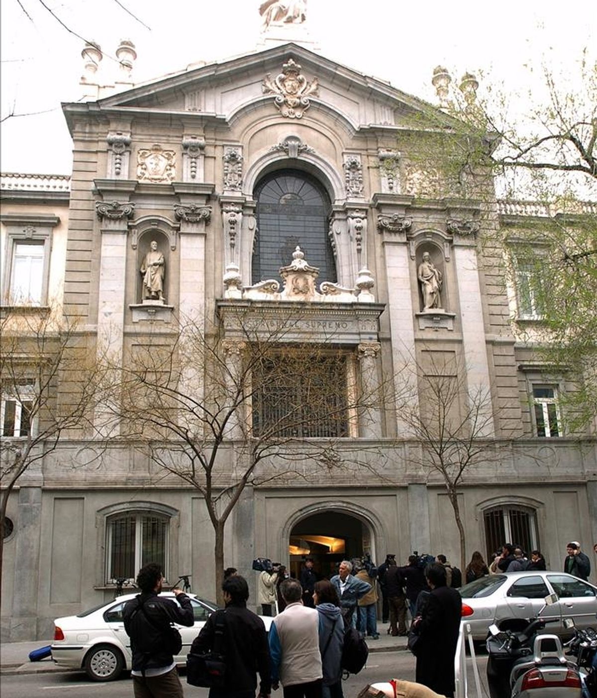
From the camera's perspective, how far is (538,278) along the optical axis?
60.0 ft

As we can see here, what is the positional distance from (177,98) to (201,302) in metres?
8.14

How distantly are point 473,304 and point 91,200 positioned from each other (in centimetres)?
1389

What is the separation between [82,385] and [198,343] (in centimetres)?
357

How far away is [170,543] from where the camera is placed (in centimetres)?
2261

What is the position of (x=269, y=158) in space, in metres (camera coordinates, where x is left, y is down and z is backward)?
(1.05, -6.99, -28.47)

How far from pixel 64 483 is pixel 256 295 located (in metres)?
8.65

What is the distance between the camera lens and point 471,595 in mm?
15383

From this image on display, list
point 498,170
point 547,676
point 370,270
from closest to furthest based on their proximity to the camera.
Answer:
point 547,676
point 498,170
point 370,270

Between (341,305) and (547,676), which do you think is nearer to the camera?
(547,676)

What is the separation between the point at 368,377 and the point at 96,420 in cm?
865

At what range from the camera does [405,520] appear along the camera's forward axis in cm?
2372

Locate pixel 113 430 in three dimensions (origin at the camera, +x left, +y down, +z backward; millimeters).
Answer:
(5500, 2414, -23047)

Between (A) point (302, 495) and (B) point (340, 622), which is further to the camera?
(A) point (302, 495)

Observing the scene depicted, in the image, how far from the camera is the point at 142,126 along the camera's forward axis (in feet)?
91.5

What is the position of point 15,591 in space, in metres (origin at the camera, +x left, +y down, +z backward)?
(7.70, 6.62, -21.16)

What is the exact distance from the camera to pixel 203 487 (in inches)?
888

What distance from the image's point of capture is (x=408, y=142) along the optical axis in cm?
2608

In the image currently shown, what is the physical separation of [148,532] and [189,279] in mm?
8445

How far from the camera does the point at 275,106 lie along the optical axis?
95.5 feet

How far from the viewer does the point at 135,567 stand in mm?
22516

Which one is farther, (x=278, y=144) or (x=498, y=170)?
(x=278, y=144)

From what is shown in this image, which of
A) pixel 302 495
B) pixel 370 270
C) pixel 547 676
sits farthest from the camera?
pixel 370 270
